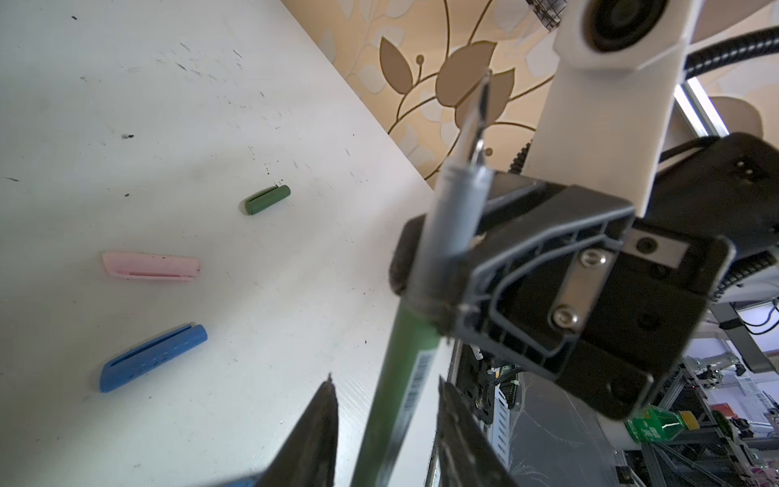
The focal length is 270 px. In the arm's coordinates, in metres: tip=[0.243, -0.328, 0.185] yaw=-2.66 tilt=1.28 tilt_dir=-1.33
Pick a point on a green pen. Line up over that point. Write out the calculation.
Green pen: at (405, 370)
Where the gripper would land: (233, 455)
Error right in the image ≈ -0.021 m (measured parallel to the ground, though from here the point appears right of the landing spot)
Error up in the image ≈ -0.004 m
Image right, in the arm's axes = (cos(yaw), sin(yaw)) = (cos(-2.66), sin(-2.66)) = (-0.886, -0.463)
Image up, in the arm's axes = (-sin(yaw), cos(yaw)) = (0.463, -0.886)
Move = error right * image right + error up * image up = -0.021 * (-0.886, -0.463) + (-0.004) * (0.463, -0.886) = (0.017, 0.013) m
New position = tip + move = (0.243, -0.328) + (0.017, 0.013) = (0.260, -0.315) m
Distance to move = sqrt(0.017^2 + 0.013^2) = 0.021 m
Lined up to begin with (within 0.02 m)? 0.021 >= 0.02, so no
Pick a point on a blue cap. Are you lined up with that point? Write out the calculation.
Blue cap: at (153, 358)
Where the gripper would land: (233, 455)
Error right in the image ≈ -0.070 m
Error up in the image ≈ 0.042 m
Image right, in the arm's axes = (cos(yaw), sin(yaw)) = (cos(-2.66), sin(-2.66)) = (-0.886, -0.463)
Image up, in the arm's axes = (-sin(yaw), cos(yaw)) = (0.463, -0.886)
Move = error right * image right + error up * image up = -0.070 * (-0.886, -0.463) + 0.042 * (0.463, -0.886) = (0.081, -0.005) m
New position = tip + move = (0.243, -0.328) + (0.081, -0.005) = (0.324, -0.333) m
Distance to move = sqrt(0.081^2 + (-0.005)^2) = 0.081 m
Lined up (within 0.02 m)? 0.081 >= 0.02, so no
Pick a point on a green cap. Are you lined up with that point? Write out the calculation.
Green cap: at (267, 200)
Where the gripper would land: (233, 455)
Error right in the image ≈ -0.046 m (measured parallel to the ground, though from here the point appears right of the landing spot)
Error up in the image ≈ 0.206 m
Image right, in the arm's axes = (cos(yaw), sin(yaw)) = (cos(-2.66), sin(-2.66)) = (-0.886, -0.463)
Image up, in the arm's axes = (-sin(yaw), cos(yaw)) = (0.463, -0.886)
Move = error right * image right + error up * image up = -0.046 * (-0.886, -0.463) + 0.206 * (0.463, -0.886) = (0.136, -0.161) m
New position = tip + move = (0.243, -0.328) + (0.136, -0.161) = (0.379, -0.489) m
Distance to move = sqrt(0.136^2 + (-0.161)^2) = 0.211 m
Lined up (within 0.02 m)? 0.211 >= 0.02, so no
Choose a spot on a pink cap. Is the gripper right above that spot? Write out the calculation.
Pink cap: at (151, 266)
Where the gripper would land: (233, 455)
Error right in the image ≈ -0.100 m
Error up in the image ≈ 0.102 m
Image right, in the arm's axes = (cos(yaw), sin(yaw)) = (cos(-2.66), sin(-2.66)) = (-0.886, -0.463)
Image up, in the arm's axes = (-sin(yaw), cos(yaw)) = (0.463, -0.886)
Move = error right * image right + error up * image up = -0.100 * (-0.886, -0.463) + 0.102 * (0.463, -0.886) = (0.136, -0.044) m
New position = tip + move = (0.243, -0.328) + (0.136, -0.044) = (0.379, -0.372) m
Distance to move = sqrt(0.136^2 + (-0.044)^2) = 0.143 m
Lined up (within 0.02 m)? 0.143 >= 0.02, so no
